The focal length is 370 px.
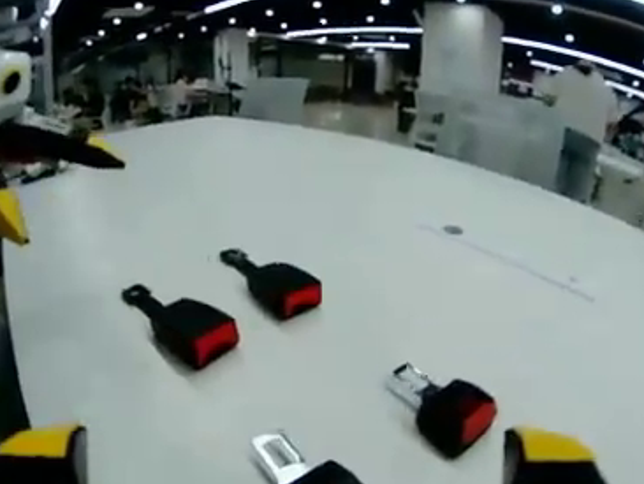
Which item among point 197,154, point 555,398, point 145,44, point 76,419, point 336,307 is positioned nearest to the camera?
point 76,419

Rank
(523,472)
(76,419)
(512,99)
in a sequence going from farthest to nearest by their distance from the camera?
(512,99), (76,419), (523,472)

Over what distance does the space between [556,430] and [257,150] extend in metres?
0.984

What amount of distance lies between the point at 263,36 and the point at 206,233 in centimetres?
650.9

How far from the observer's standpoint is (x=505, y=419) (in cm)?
24.6

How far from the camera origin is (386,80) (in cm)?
585.8

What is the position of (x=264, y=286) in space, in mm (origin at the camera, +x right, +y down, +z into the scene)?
(-56, 43, 359)

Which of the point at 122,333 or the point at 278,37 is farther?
the point at 278,37

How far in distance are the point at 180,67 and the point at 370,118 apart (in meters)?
3.409

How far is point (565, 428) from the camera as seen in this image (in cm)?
23.2

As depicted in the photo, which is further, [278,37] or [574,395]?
[278,37]

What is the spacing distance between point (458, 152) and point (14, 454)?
53.35 inches

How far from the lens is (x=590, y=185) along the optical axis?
6.669 feet

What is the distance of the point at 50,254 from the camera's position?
1.414ft

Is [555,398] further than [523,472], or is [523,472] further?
[555,398]

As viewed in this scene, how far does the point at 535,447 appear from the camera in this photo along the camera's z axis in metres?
0.081

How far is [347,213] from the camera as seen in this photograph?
0.616m

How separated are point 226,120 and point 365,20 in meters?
5.136

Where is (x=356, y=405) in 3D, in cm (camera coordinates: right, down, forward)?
(2.8, 12.1, 25.9)

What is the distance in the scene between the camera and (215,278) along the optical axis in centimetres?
40.5

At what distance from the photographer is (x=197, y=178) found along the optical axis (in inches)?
30.23

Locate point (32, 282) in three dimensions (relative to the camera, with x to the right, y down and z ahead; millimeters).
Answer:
(-362, 45, 363)

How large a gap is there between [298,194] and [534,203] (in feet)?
1.921
